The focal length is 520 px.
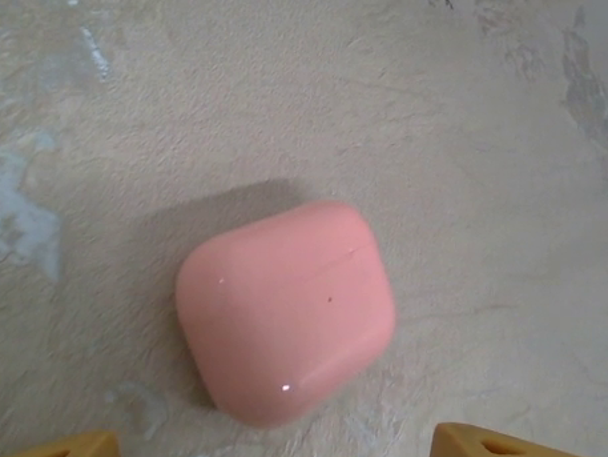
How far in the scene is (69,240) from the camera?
0.103m

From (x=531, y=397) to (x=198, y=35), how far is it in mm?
197

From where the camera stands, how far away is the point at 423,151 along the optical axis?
207 millimetres

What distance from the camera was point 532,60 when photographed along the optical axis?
0.311 m

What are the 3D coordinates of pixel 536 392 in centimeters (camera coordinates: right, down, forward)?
(10.2, 7.2, 23.0)

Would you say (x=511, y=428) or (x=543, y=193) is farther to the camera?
(x=543, y=193)

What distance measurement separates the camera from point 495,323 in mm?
218

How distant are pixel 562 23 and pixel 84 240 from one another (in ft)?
1.191

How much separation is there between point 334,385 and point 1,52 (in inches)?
3.93

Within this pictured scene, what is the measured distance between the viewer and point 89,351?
10.1 centimetres

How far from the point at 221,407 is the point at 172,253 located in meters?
0.036

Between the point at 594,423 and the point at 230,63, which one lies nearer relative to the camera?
the point at 230,63

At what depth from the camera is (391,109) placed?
0.197 m

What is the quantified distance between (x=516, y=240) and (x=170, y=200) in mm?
181

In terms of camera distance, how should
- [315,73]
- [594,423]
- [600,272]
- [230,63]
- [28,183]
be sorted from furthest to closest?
[600,272] > [594,423] > [315,73] > [230,63] > [28,183]

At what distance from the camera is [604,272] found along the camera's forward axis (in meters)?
0.323

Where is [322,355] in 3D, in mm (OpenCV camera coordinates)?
(4, 28, 115)

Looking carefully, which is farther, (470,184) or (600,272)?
(600,272)

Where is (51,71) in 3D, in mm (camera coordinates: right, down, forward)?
(-54, -33, 109)

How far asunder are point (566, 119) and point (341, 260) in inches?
10.35

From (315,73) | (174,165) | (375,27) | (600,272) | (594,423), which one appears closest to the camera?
(174,165)

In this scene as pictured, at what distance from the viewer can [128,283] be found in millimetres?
110

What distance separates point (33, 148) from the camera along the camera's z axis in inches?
4.05
